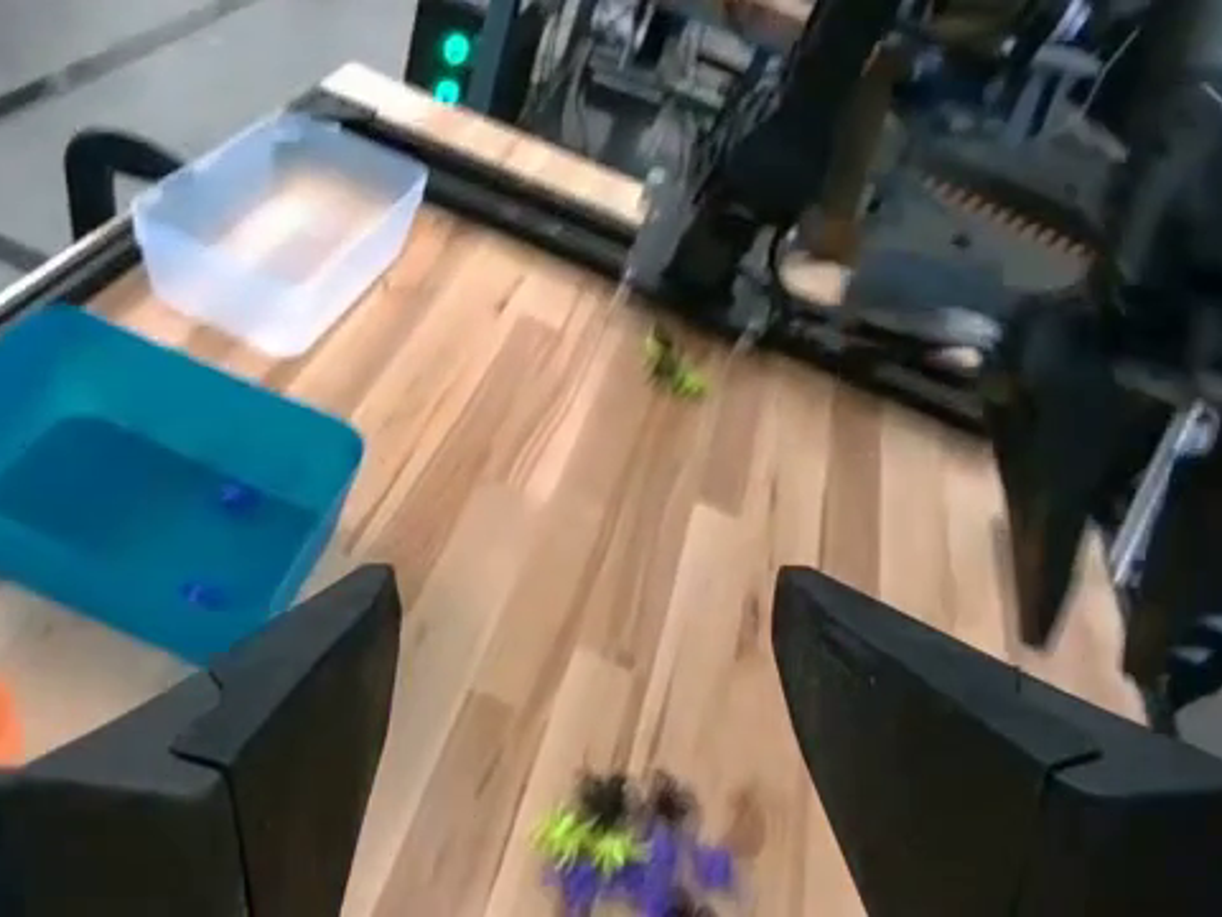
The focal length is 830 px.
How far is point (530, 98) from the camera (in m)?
2.329
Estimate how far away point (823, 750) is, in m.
0.091
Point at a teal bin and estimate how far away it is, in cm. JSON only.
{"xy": [110, 472], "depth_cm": 43.6}
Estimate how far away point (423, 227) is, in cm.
67.5
